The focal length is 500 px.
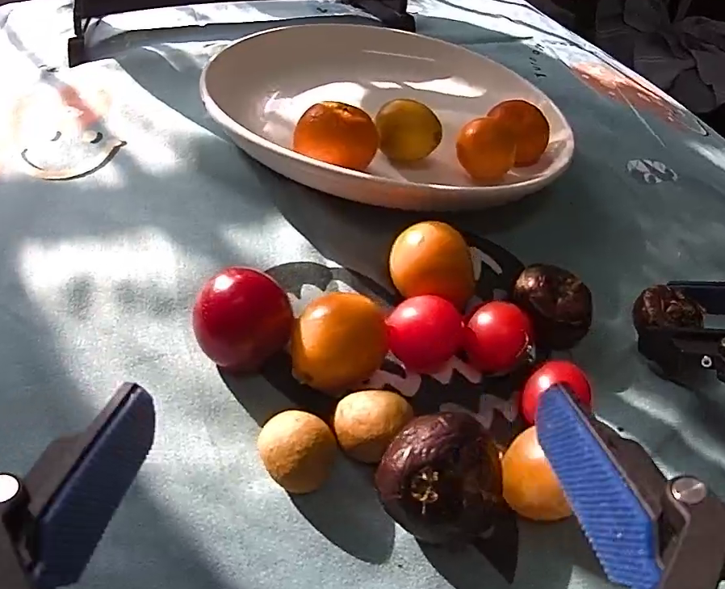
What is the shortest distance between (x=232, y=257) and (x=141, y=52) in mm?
267

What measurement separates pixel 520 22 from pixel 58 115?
0.561m

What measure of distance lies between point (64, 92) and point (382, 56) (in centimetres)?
27.0

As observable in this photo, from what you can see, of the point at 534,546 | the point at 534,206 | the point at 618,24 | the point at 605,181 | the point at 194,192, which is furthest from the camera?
the point at 618,24

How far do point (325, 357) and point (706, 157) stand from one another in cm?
43.3

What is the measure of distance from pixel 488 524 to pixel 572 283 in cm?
12.6

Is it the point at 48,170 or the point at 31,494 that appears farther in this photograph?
the point at 48,170

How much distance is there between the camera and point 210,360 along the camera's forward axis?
0.628 feet

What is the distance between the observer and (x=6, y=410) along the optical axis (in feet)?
0.504

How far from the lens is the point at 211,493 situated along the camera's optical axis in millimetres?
154

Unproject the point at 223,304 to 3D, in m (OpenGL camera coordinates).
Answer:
(-0.050, -0.004, -0.174)

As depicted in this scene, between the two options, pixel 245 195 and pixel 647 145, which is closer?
pixel 245 195

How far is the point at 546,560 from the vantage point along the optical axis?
5.98 inches

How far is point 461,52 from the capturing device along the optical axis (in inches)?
15.55

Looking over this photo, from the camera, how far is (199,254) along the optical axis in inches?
8.97

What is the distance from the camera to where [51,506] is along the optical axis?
65 mm

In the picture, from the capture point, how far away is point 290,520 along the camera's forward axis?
15.4 cm

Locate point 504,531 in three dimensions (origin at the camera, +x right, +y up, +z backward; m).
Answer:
(0.051, -0.086, -0.159)

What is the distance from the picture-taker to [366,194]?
23.8 cm

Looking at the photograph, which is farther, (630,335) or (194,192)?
(194,192)

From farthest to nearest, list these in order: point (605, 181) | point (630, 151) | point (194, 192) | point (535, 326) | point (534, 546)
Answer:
point (630, 151) > point (605, 181) > point (194, 192) > point (535, 326) > point (534, 546)

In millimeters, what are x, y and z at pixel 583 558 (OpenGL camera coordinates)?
(81, -99, -152)

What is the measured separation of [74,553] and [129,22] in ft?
1.794
